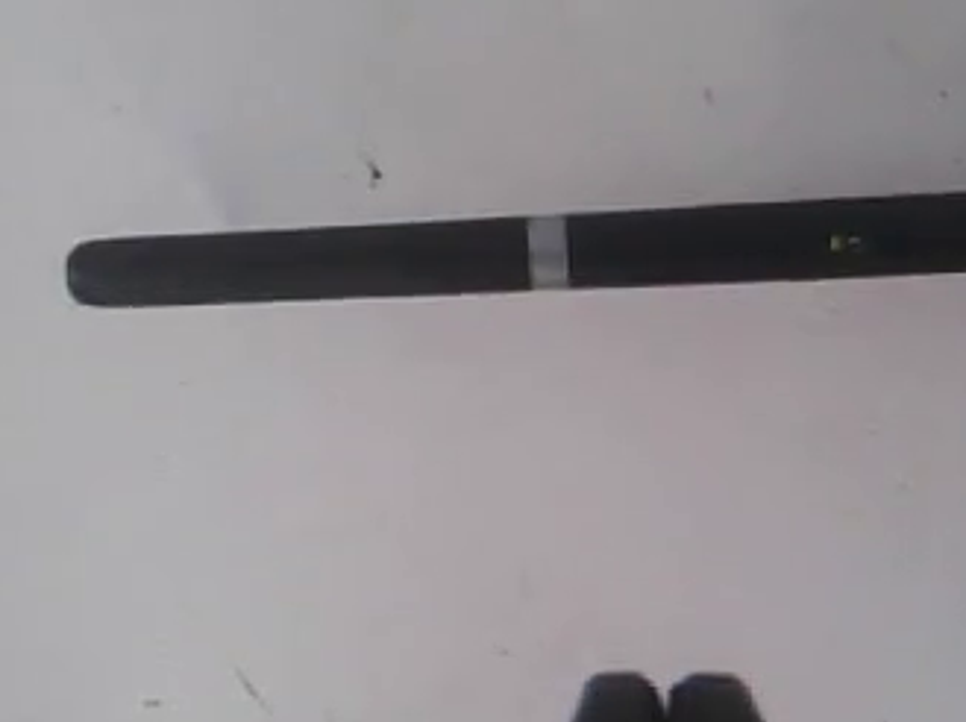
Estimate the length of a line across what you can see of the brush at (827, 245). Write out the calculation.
True size ~ 1.0 cm
Edges: (825, 200), (830, 279)
Size in the image = sqrt((830 - 825)**2 + (279 - 200)**2) = 79 px
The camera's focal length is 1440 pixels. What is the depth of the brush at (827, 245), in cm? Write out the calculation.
Distance = focal length * true size / size in the image = 1440 * 1.0 / 79 = 18.2 cm
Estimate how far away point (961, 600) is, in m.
0.23
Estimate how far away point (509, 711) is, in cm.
23.0
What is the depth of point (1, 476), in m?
0.21
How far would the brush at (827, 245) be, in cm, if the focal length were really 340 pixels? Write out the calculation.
Distance = focal length * true size / size in the image = 340 * 1.0 / 79 = 4.3 cm
